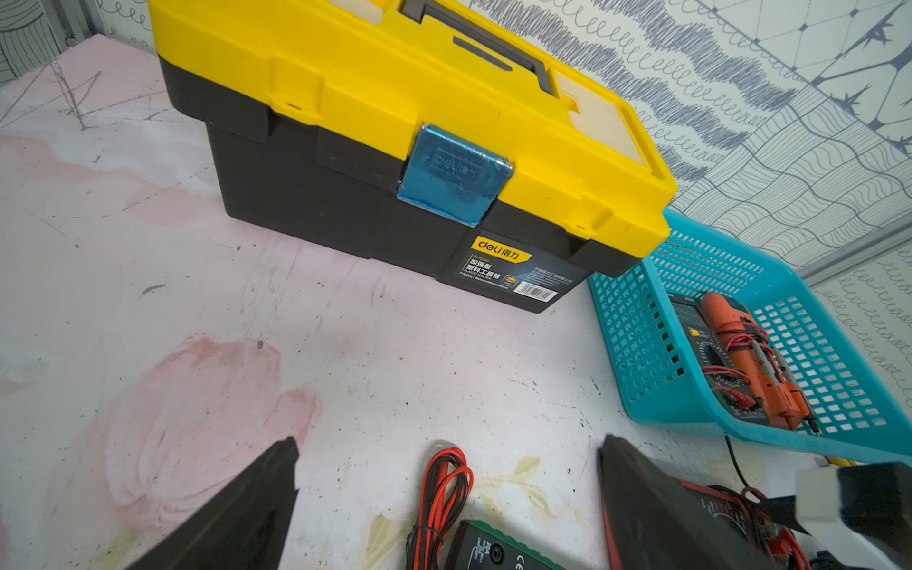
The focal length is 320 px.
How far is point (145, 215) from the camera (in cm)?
25.8
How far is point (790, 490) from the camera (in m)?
0.372
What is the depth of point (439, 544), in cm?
20.6
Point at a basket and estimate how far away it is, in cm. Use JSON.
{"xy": [701, 262], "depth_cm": 45.0}
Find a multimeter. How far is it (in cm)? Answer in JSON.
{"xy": [710, 353], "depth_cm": 39.9}
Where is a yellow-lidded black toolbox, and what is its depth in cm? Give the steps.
Location: (410, 141)
Opposite edges: (158, 49), (662, 209)
Size in pixels = √((662 - 158)² + (209 - 49)²) = 529 px
Real size ≈ 32.9 cm
Distance = focal length · real size / size in pixels = 320 · 32.9 / 529 = 19.9 cm
